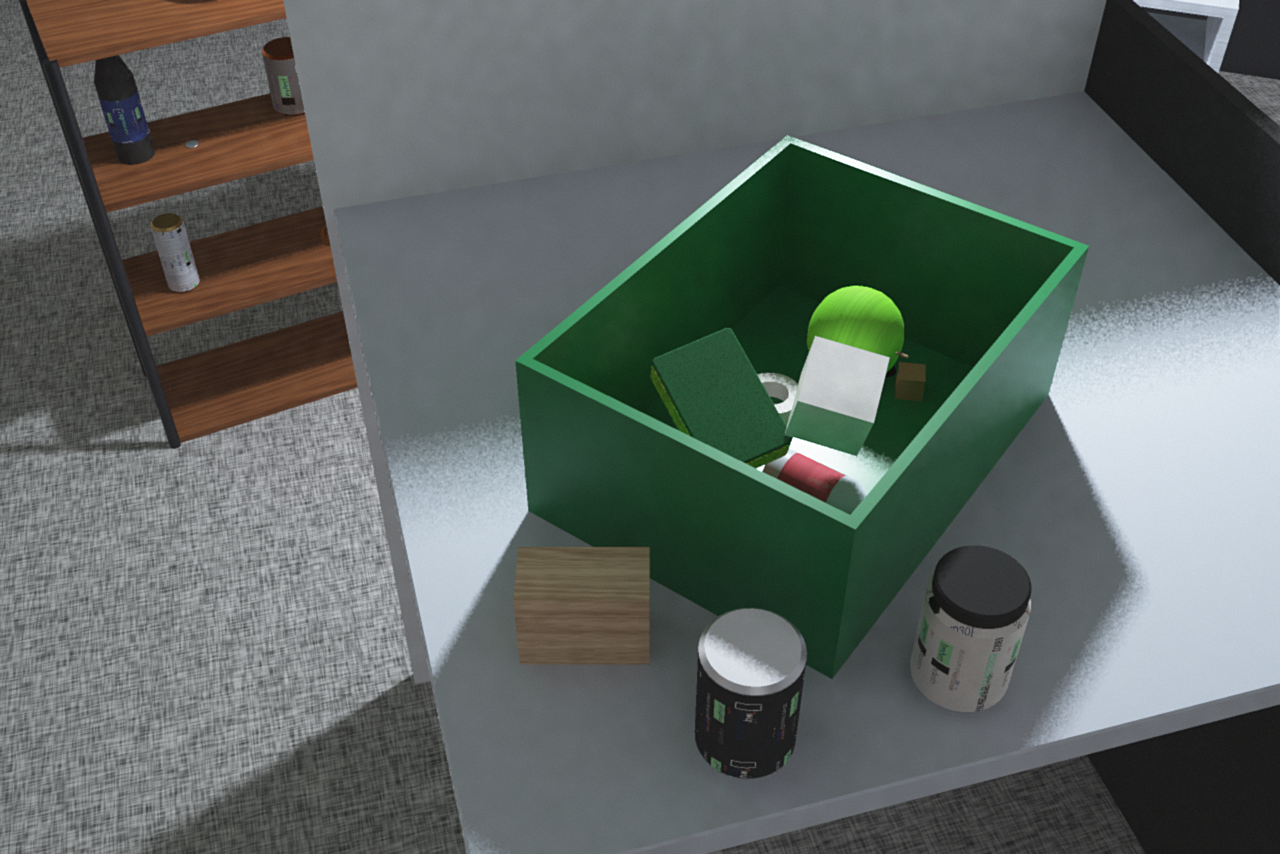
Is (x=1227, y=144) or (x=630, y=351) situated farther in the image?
(x=1227, y=144)

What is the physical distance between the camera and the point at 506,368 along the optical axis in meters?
1.317

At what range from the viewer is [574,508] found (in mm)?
1136

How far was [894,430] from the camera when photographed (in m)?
1.249

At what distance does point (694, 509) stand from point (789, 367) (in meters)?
0.318

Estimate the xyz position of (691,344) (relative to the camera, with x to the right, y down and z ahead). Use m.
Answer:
(0.042, -0.067, 1.117)

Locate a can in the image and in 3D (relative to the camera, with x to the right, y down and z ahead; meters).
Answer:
(749, 692), at (0.073, 0.176, 0.917)

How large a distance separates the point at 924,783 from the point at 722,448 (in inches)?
11.49

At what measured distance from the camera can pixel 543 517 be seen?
46.20 inches

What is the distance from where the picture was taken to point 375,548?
2306 mm

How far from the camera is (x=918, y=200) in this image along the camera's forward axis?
124.0 centimetres

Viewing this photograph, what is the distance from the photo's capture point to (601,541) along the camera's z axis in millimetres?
1140

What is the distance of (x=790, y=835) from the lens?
6.297ft

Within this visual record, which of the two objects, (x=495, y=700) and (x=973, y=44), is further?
(x=973, y=44)

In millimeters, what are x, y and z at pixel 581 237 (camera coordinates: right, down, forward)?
(-62, -202, 1471)

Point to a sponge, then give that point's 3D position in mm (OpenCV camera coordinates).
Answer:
(721, 399), at (65, -22, 1100)

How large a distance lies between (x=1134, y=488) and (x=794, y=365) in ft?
1.067

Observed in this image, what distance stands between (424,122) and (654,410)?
1.449 ft
